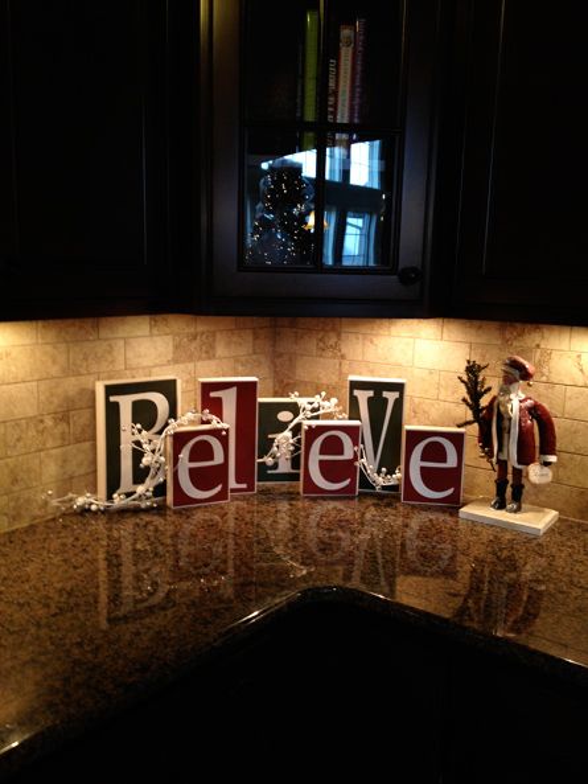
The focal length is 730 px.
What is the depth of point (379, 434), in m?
1.940
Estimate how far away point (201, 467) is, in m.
1.822
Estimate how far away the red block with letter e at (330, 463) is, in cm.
191.7
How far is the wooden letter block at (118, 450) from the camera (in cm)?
177.5
